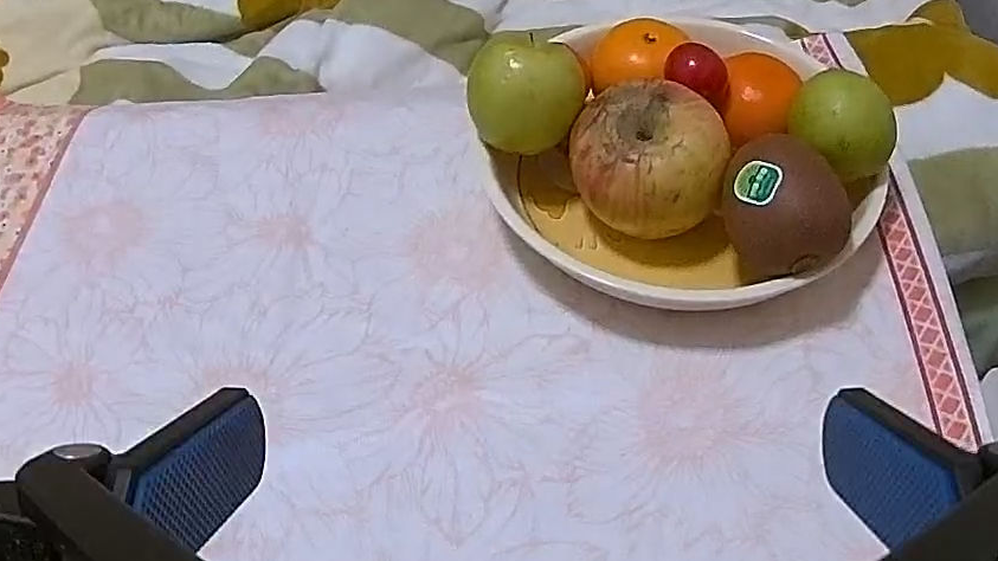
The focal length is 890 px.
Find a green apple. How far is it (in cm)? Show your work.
Location: (527, 88)
Edge pixels: (468, 84), (582, 106)
Size in the image = √((582 - 468)² + (106 - 84)²) = 116 px
Real size ≈ 5.3 cm
Distance from the camera = focal length · real size / size in the image = 890 · 5.3 / 116 = 40.7 cm
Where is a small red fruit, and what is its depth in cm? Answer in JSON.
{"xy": [691, 66], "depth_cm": 41.4}
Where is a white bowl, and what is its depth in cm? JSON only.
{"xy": [501, 168], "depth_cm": 41.9}
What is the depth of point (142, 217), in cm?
43.7
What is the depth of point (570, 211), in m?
0.428
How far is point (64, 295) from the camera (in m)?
0.399
